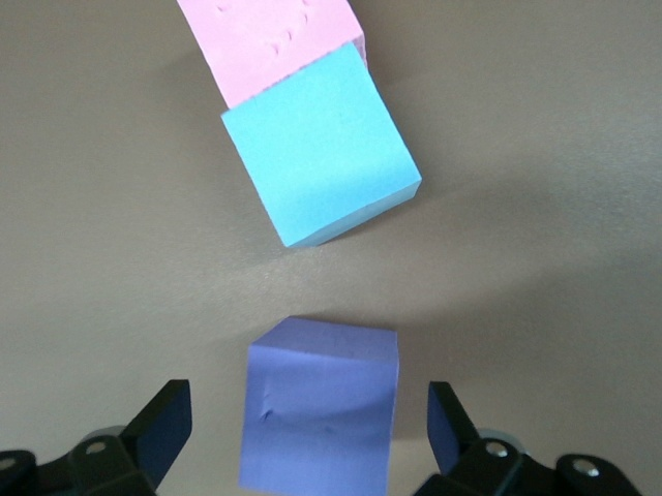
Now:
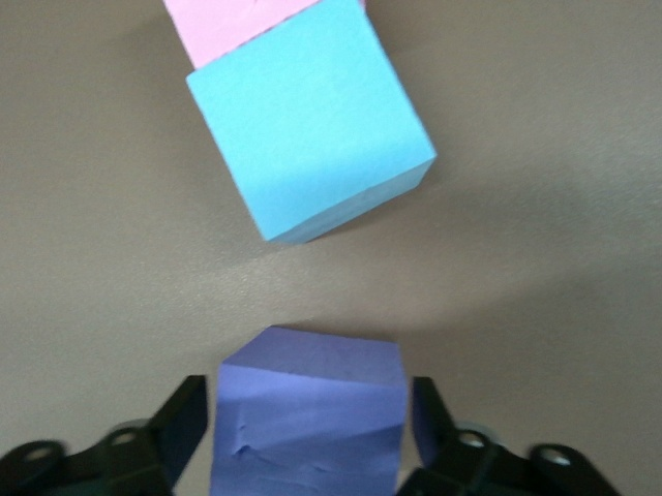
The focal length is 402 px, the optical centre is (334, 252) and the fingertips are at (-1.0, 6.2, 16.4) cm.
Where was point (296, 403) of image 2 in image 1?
[310, 376]
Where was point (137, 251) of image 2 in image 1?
[174, 253]
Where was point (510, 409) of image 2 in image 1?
[494, 388]
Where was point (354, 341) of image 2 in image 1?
[359, 329]
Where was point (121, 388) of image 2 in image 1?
[162, 369]
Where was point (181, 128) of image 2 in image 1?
[211, 148]
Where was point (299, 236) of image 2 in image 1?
[312, 240]
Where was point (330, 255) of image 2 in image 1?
[339, 256]
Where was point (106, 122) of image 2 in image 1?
[146, 143]
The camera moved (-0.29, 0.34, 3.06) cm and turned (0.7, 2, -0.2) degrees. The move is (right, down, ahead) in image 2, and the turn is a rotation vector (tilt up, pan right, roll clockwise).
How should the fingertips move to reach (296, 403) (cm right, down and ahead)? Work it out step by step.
Same point in image 1: (310, 376)
Lens distortion: small
With the camera's turn undone = (310, 376) rotated by (-0.7, -2, 0.2) degrees = (295, 382)
Disparity in y = 382 - 403 = -21 px
Pixels from centre = 382 - 252 = 130 px
Depth = (focal length · move down - pixels from centre · move ahead) / disparity = (402 · 0.34 - 130 · 3.06) / (-21) = (136.68 - 397.8) / (-21) = -261.12 / (-21) = 12.4 cm
Right of the camera = (x - centre x) · depth / focal length = (296 - 334) · 12.4 / 402 = -1.2 cm
Down from the camera = (y - centre y) · depth / focal length = (403 - 252) · 12.4 / 402 = 4.7 cm
Offset = (right, down, depth) - fingertips = (-1.2, 4.7, 12.4) - (-1.0, 6.2, 16.4) = (-0.2, -1.5, -4.0) cm
Between the fingers? no
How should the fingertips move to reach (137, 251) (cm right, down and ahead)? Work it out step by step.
Same point in image 1: (174, 253)
Lens distortion: small, but the parallax is too slight for a reliable depth
Depth by eye ≈ 19.3 cm
Right of the camera = (x - centre x) · depth / focal length = (137 - 334) · 19.3 / 402 = -9.5 cm
Down from the camera = (y - centre y) · depth / focal length = (251 - 252) · 19.3 / 402 = 0.0 cm
Offset = (right, down, depth) - fingertips = (-9.5, 0.0, 19.3) - (-1.0, 6.2, 16.4) = (-8.5, -6.2, 2.9) cm
Between the fingers? no
